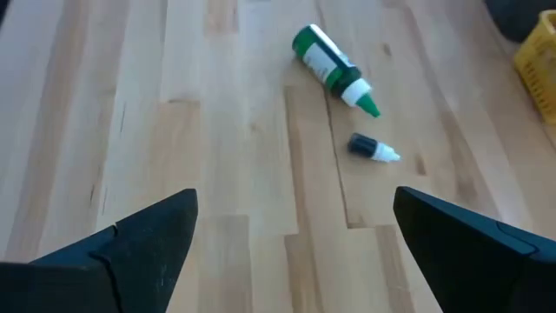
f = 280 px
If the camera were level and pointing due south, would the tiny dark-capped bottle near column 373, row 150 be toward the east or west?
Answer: west
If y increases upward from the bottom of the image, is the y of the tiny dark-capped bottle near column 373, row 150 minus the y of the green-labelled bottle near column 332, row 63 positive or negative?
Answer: negative
